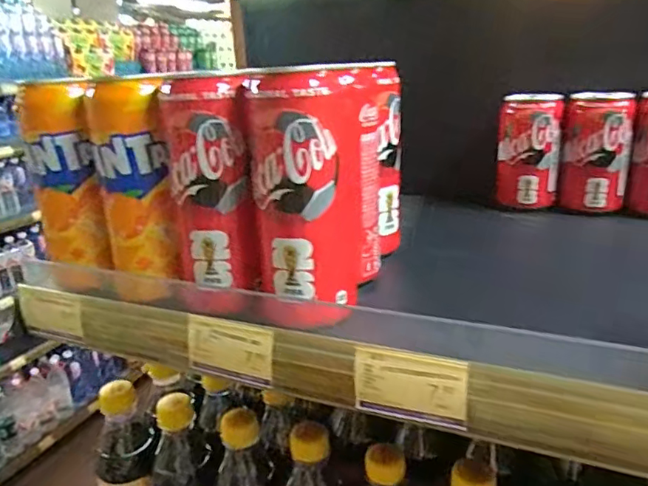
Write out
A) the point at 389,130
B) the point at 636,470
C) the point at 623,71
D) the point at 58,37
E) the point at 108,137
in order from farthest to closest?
1. the point at 58,37
2. the point at 623,71
3. the point at 389,130
4. the point at 108,137
5. the point at 636,470

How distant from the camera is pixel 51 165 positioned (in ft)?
1.288

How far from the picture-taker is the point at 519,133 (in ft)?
1.852

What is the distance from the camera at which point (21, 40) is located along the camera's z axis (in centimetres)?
216.5

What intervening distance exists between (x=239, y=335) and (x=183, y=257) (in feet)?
0.231

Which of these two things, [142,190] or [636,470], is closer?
[636,470]

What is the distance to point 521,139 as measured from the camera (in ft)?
1.845

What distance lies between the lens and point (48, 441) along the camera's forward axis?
2418 millimetres

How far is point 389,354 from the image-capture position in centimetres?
31.1

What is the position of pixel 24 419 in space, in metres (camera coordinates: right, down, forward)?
(-1.315, 0.777, 2.326)

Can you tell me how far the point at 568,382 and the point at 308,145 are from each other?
19.3 cm

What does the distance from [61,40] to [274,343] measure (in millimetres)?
2478

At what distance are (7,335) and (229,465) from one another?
223.5 centimetres

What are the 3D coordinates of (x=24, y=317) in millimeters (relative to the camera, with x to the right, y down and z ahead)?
(-244, 61, 431)

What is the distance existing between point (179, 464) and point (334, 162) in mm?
312

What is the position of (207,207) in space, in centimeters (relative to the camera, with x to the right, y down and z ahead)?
(-7.6, -2.3, 34.9)

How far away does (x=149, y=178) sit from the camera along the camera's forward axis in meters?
0.371

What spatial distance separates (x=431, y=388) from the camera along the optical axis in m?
0.299

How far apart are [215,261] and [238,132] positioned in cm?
8.8

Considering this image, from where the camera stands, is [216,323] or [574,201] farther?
[574,201]

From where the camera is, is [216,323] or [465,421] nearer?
[465,421]

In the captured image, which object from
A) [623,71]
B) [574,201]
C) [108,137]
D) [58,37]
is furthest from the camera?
[58,37]

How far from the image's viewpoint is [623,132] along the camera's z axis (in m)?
0.528
